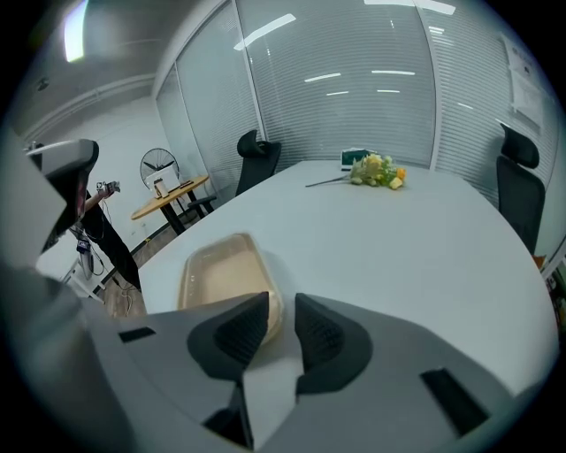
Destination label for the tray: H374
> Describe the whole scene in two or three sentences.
A gripper with black fingers is over a white table that holds a shallow tan tray and a bunch of yellow and white flowers. Black office chairs stand around the table, with glass partitions and blinds behind them. On the left, a person in dark clothes stands near a small wooden table with a fan behind it.
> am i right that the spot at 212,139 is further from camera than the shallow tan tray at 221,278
Yep.
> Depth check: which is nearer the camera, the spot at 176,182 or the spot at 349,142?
The spot at 349,142.
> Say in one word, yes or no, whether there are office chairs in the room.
Yes
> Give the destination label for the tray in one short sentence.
The tray's destination label is H374.
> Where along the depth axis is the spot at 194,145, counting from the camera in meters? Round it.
1.39 meters.
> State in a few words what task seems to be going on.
Handling a tan tray with a gripper
